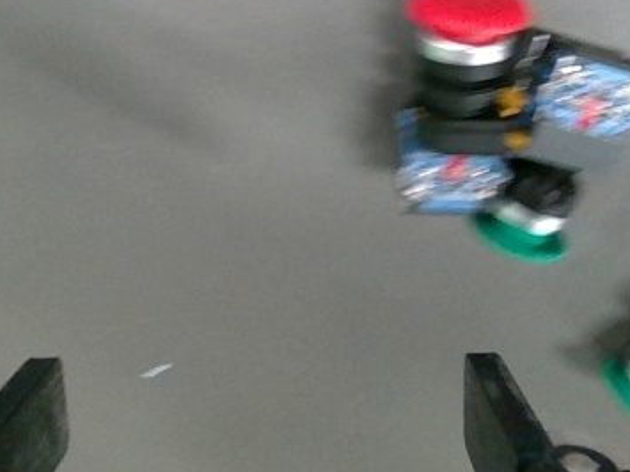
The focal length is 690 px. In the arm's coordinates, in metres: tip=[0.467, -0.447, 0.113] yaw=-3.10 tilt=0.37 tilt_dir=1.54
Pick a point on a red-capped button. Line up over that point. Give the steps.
Red-capped button: pixel (476, 13)
Where the gripper would land: (290, 166)
Error right in the image ~ 0.061 m
Error up in the image ~ 0.070 m
Image right, in the arm's axes = (cos(yaw), sin(yaw)) = (cos(-3.10), sin(-3.10)) = (-0.999, -0.042)
Image up, in the arm's axes = (-sin(yaw), cos(yaw)) = (0.042, -0.999)
Move = error right * image right + error up * image up = 0.061 * (-0.999, -0.042) + 0.070 * (0.042, -0.999) = (-0.058, -0.072) m
Target = tip + move = (0.467, -0.447) + (-0.058, -0.072) = (0.409, -0.519) m
Distance to move = sqrt((-0.058)**2 + (-0.072)**2) = 0.092 m
Lined up to begin with (within 0.02 m)? 0.092 >= 0.02, so no
